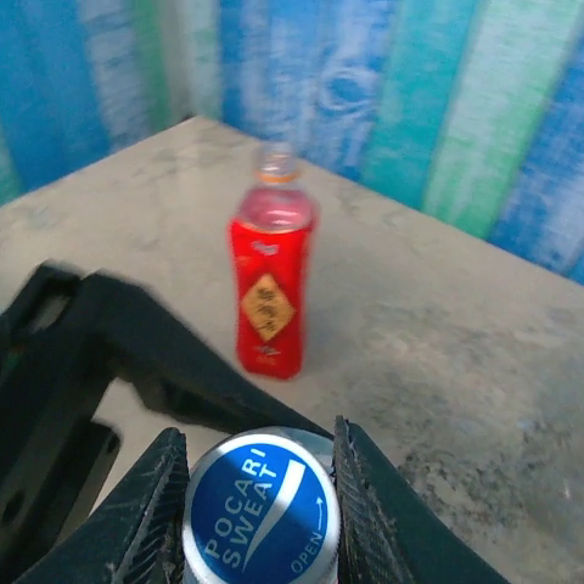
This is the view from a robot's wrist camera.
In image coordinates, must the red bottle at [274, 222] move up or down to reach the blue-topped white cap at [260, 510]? down
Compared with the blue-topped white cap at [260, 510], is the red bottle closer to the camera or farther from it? farther
